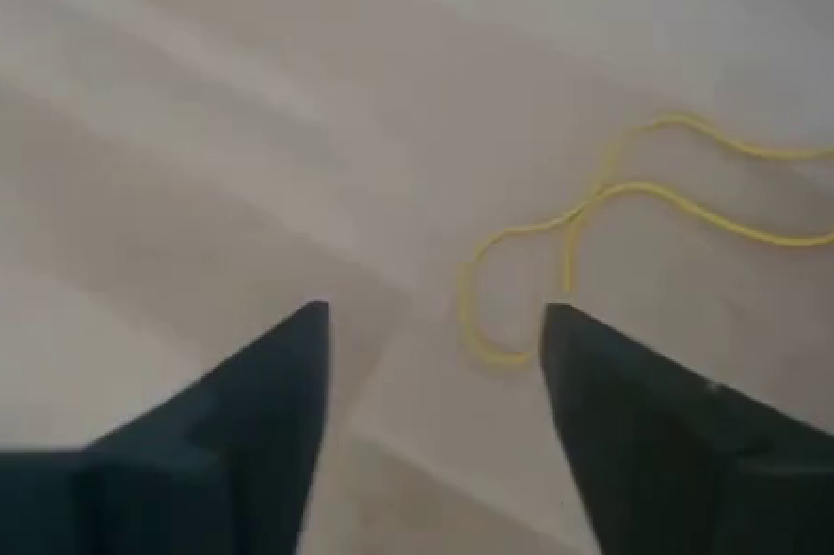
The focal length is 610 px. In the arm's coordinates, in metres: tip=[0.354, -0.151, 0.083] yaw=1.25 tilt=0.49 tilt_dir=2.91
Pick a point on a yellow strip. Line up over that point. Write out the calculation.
Yellow strip: at (488, 350)
Going straight down, the gripper lands at: (425, 329)
Error right in the image ≈ 0.020 m
Error up in the image ≈ -0.007 m
Image right, in the arm's axes = (cos(yaw), sin(yaw)) = (cos(1.25), sin(1.25)) = (0.315, 0.949)
Image up, in the arm's axes = (-sin(yaw), cos(yaw)) = (-0.949, 0.315)
Move = error right * image right + error up * image up = 0.020 * (0.315, 0.949) + (-0.007) * (-0.949, 0.315) = (0.013, 0.017) m
New position = tip + move = (0.354, -0.151) + (0.013, 0.017) = (0.367, -0.134) m
Distance to move = sqrt(0.013^2 + 0.017^2) = 0.021 m
Lined up before the move (within 0.02 m)? 0.021 >= 0.02, so no
